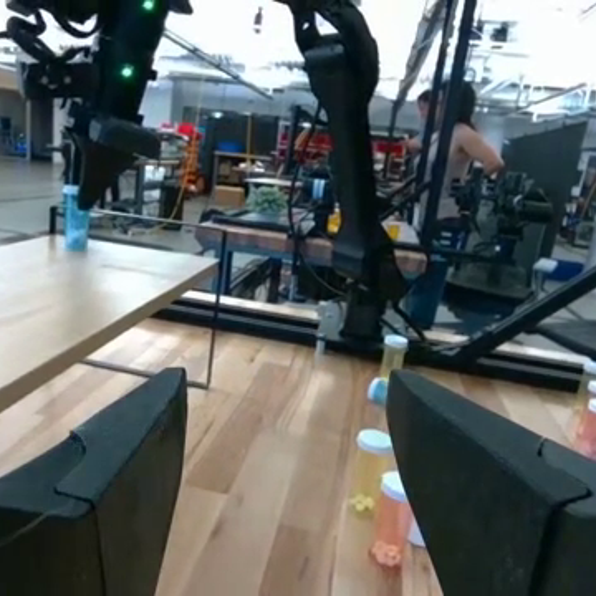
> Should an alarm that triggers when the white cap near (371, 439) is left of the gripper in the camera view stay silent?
yes
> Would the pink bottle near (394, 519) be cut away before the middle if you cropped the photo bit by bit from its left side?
no
